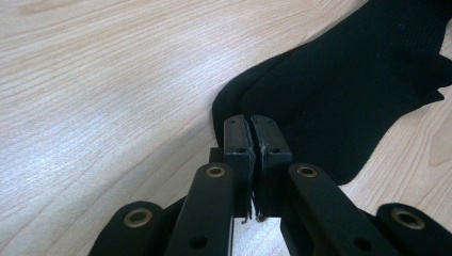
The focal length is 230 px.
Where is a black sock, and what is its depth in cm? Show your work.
Pixel: (335, 89)
Endpoints: (317, 40), (376, 145)
Apparent span = sqrt((376 - 317)**2 + (145 - 40)**2) = 120 px
Physical span ~ 8.5 cm
Depth = focal length * physical span / apparent span = 230 * 8.5 / 120 = 16.3 cm
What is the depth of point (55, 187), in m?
0.104
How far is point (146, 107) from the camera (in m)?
0.125
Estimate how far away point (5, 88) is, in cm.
11.1
